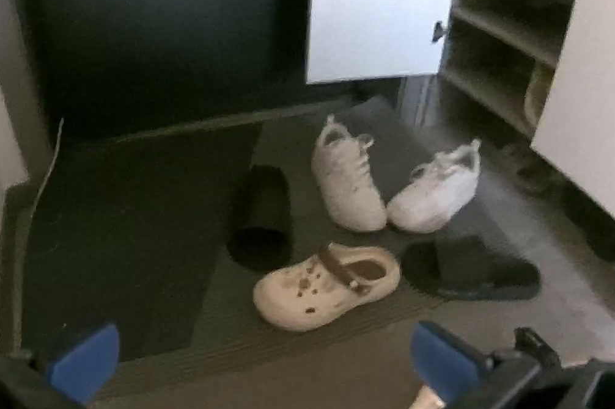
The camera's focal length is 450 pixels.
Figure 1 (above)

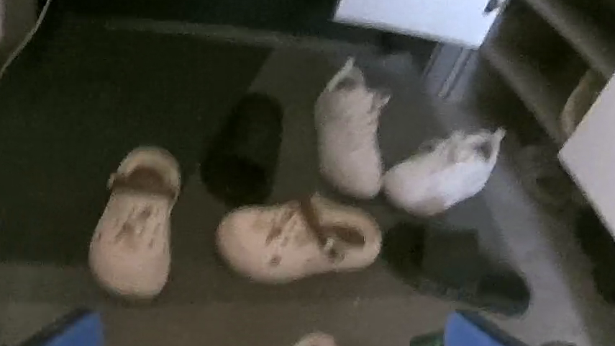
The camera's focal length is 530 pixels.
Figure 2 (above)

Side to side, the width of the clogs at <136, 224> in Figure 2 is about 10 centimetres.
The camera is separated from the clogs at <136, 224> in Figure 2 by 69 centimetres.
